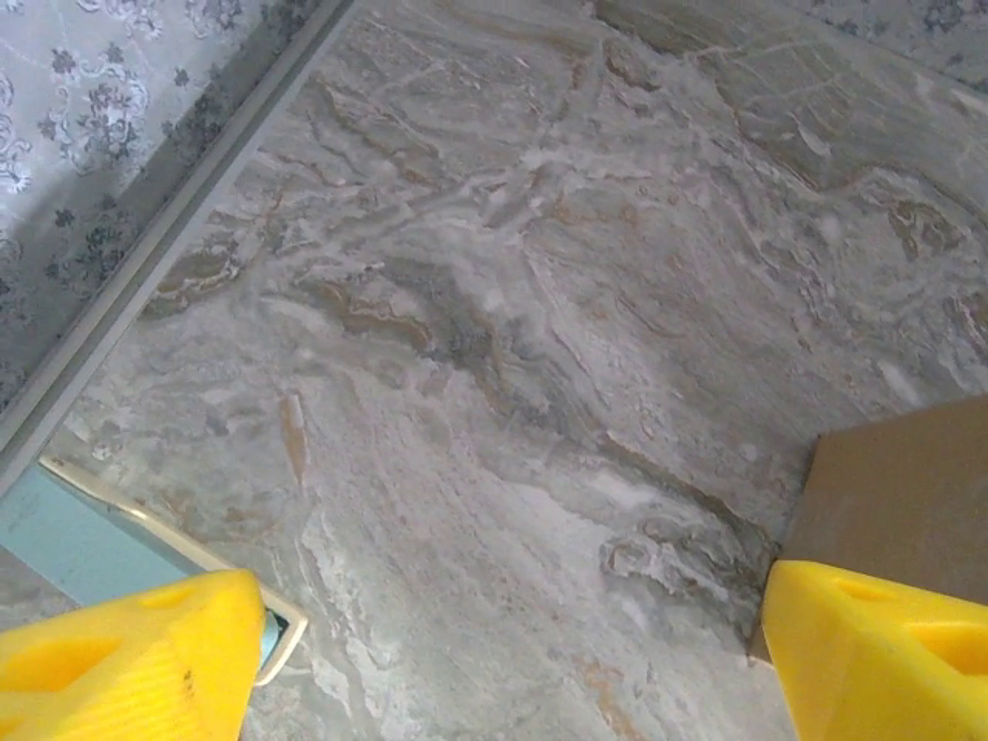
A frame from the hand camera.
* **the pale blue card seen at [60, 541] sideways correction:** left 7.7 in
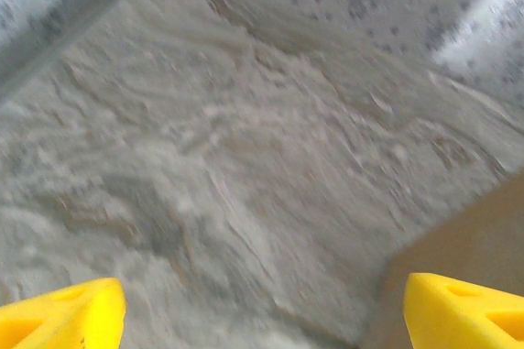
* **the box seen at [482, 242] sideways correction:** right 4.7 in
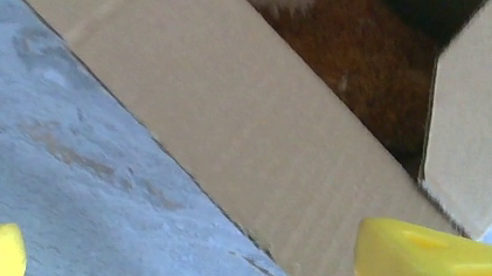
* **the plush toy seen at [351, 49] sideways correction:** right 3.6 in
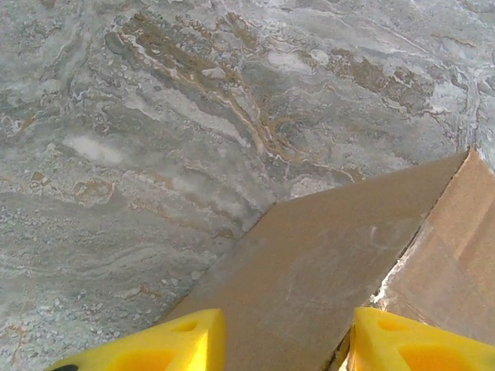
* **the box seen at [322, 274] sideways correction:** right 0.5 in
